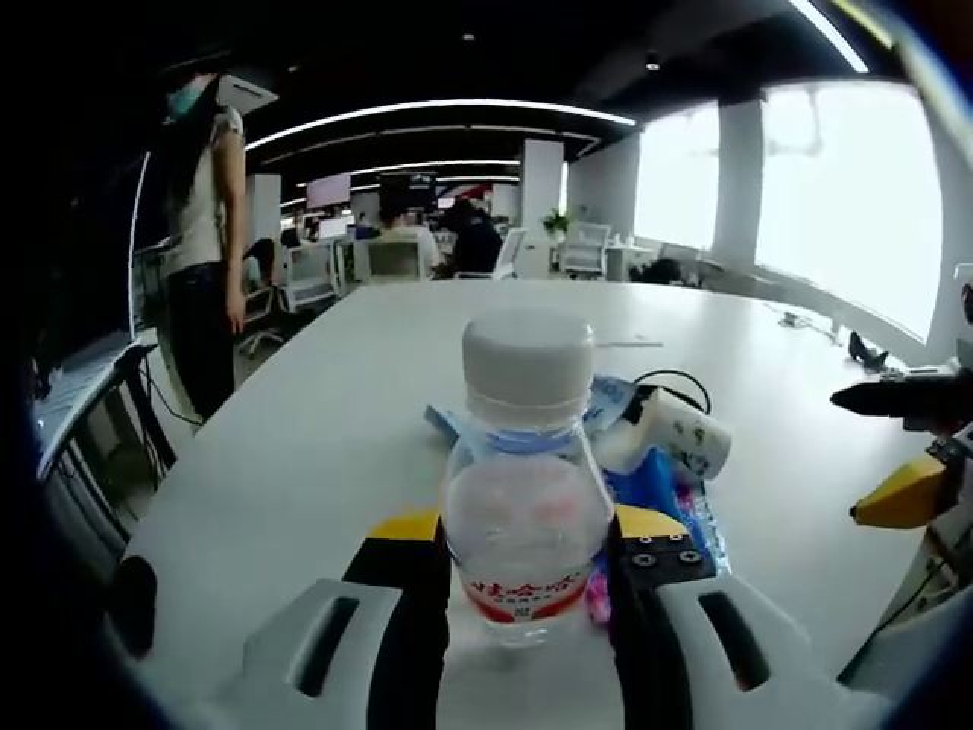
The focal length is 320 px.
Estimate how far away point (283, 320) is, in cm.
228.1
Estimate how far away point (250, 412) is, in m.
0.316
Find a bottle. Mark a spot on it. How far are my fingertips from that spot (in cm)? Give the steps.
Where the fingertips would meet: at (511, 499), depth ≈ 12.4 cm
Bottle: at (528, 510), depth ≈ 8.0 cm
Ahead = object depth − fingertip depth = 8.0 − 12.4 = -4.4 cm
Right of the fingertips ≈ 0.5 cm
Down from the fingertips ≈ -1.5 cm
Distance = √(ahead² + right² + down²) = √((-4.4)² + 0.5² + (-1.5)²) = 4.7 cm
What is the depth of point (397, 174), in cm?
263.0
